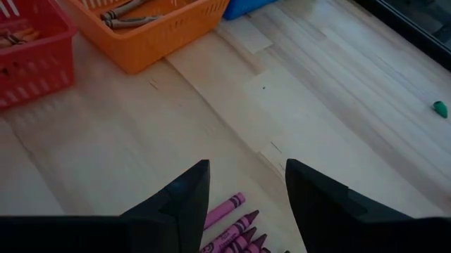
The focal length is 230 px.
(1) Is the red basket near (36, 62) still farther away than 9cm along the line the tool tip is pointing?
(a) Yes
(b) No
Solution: b
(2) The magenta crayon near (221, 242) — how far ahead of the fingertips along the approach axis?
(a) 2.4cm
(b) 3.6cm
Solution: a
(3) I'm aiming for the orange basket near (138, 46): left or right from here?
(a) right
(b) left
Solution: b
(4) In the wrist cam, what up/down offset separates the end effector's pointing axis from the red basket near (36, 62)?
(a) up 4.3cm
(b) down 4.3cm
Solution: a
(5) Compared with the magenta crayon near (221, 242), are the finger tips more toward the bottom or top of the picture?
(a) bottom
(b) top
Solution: b
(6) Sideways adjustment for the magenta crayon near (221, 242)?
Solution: left 1.5cm
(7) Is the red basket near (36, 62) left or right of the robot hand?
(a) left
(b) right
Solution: a
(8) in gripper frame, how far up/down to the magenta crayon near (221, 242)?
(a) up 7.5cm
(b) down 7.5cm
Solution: b
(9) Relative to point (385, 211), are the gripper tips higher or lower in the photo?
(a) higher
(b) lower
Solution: a
